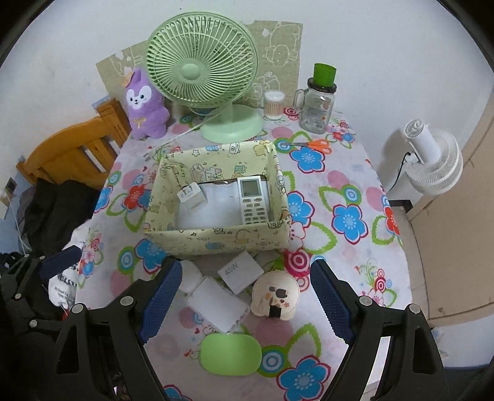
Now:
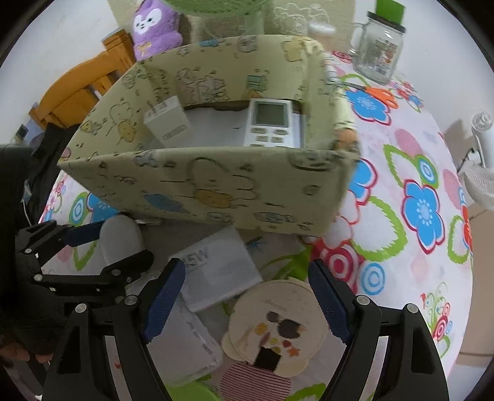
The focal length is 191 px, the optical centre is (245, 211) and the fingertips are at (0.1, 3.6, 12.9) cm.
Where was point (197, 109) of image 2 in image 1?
[203, 184]
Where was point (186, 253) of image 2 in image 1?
[226, 267]
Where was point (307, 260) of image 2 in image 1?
[282, 260]
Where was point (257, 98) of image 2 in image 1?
[240, 177]
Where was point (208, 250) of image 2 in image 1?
[236, 263]
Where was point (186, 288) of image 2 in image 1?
[229, 284]
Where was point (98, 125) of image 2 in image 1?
[158, 206]
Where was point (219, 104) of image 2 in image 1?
[217, 181]
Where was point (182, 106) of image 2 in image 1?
[200, 188]
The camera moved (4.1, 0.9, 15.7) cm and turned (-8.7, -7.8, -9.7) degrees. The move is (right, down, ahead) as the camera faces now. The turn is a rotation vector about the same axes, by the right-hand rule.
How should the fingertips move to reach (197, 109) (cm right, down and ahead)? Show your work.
In image 1: (203, 184)
Lens distortion: too large to triangulate
Depth ≈ 20.7 cm
Right of the camera ≈ -6.0 cm
Down from the camera ≈ -12.7 cm
From the fingertips = (right, down, depth) - fingertips = (-6.0, -12.7, 20.7) - (0.1, 3.6, 12.9) = (-6.1, -16.3, 7.8) cm
Between the fingers? no
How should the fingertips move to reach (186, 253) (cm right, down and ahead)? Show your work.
In image 1: (226, 267)
Lens distortion: small
Without the rotation = (226, 267) rotated by (8.7, 7.8, 9.7) degrees = (246, 235)
Disparity in x = 246 - 186 = 60 px
Pixels from centre = 246 - 245 = 1 px
Depth = (focal length · move right - pixels from centre · move ahead) / disparity = (191 · 4.1 - 1 · 15.7) / 60 = (783.1 - 15.7) / 60 = 767.4 / 60 = 12.8 cm
Right of the camera ≈ -4.2 cm
Down from the camera ≈ 3.0 cm
From the fingertips = (right, down, depth) - fingertips = (-4.2, 3.0, 12.8) - (0.1, 3.6, 12.9) = (-4.3, -0.6, -0.1) cm
Between the fingers? maybe
